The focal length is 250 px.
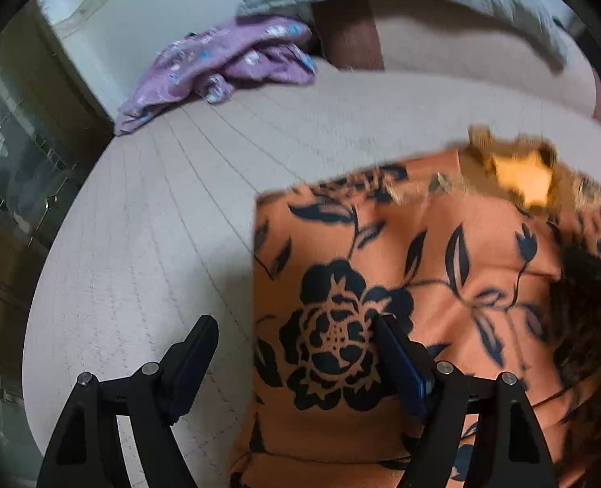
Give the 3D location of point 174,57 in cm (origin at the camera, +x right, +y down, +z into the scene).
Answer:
(-20.2, -30.8, 27.5)

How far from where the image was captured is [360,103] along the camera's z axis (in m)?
0.251

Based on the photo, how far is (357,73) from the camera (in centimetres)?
30.9

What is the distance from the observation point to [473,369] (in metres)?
0.082

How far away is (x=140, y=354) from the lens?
138 mm

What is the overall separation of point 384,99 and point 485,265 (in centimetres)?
24.2

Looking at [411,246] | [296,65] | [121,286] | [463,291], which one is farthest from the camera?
[296,65]

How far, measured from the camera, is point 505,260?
0.318ft

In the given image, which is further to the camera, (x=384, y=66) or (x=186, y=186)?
(x=384, y=66)

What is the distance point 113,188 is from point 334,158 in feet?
0.966

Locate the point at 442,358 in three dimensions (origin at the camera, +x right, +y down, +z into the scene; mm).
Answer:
(65, 51, 89)

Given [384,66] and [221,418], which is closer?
[221,418]

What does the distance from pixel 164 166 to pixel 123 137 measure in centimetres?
22.5

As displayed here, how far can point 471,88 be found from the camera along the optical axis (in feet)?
0.864

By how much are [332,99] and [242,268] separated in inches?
9.19

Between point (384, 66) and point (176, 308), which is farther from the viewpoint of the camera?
point (384, 66)

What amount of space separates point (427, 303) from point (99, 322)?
250mm

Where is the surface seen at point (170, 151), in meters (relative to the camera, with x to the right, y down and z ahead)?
(-0.163, -0.118, 0.265)

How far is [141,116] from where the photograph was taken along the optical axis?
332mm

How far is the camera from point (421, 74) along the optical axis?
0.308 m

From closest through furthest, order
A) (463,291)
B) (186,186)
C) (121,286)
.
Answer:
1. (463,291)
2. (121,286)
3. (186,186)

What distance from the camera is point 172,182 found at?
22.9 cm

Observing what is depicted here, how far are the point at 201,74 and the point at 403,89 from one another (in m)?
0.282
